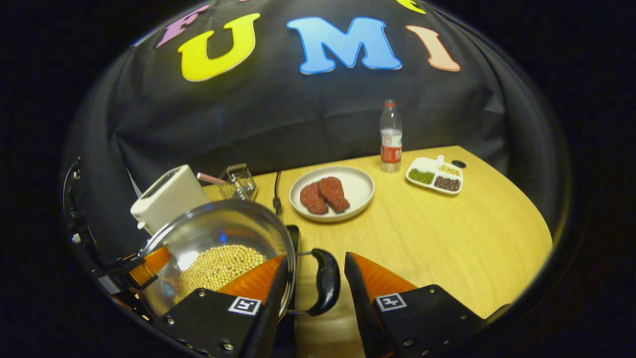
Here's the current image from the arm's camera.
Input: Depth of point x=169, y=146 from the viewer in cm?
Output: 46.7
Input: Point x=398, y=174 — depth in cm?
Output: 44.3
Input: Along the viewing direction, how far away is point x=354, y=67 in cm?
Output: 40.6
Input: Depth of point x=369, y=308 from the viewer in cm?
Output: 6.0
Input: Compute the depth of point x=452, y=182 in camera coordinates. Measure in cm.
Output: 34.0
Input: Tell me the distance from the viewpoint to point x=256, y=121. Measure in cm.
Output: 48.0
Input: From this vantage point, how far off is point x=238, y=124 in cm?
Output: 47.9
